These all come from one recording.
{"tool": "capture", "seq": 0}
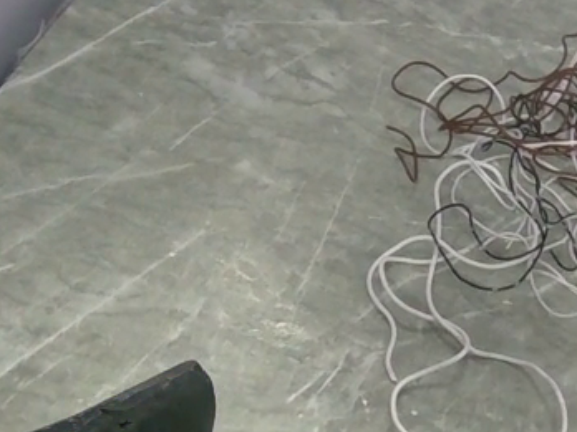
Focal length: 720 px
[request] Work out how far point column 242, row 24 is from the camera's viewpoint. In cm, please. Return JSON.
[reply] {"result_cm": 45.7}
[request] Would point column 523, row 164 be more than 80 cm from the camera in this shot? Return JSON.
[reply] {"result": false}
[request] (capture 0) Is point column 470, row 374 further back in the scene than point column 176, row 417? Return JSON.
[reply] {"result": true}
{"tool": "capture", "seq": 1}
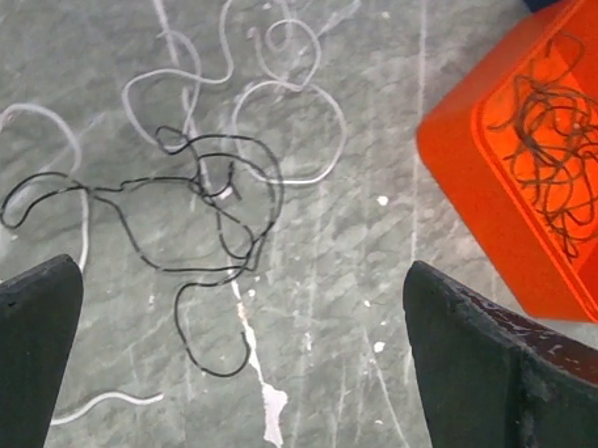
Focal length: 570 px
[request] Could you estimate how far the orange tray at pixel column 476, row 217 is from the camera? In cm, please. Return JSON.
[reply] {"result_cm": 40.0}
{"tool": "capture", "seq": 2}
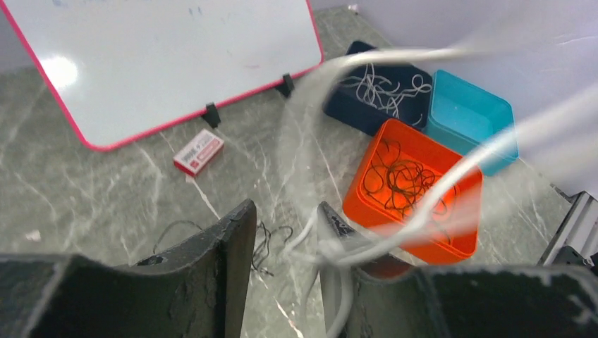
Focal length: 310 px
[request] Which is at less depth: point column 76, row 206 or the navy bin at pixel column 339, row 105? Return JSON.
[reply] {"result": "point column 76, row 206"}
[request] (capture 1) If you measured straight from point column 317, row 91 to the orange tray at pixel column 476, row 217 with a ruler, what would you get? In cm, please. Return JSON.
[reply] {"result_cm": 14.2}
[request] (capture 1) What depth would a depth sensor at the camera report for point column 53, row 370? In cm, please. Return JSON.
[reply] {"result_cm": 12.6}
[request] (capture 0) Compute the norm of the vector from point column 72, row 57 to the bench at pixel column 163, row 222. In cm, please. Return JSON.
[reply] {"result_cm": 11.2}
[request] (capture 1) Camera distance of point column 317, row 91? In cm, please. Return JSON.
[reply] {"result_cm": 36.1}
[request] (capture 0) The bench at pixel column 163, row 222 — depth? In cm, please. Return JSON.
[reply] {"result_cm": 40.3}
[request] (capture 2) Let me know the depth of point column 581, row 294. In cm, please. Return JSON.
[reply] {"result_cm": 3.2}
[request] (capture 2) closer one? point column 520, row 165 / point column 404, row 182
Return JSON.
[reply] {"result": "point column 404, row 182"}
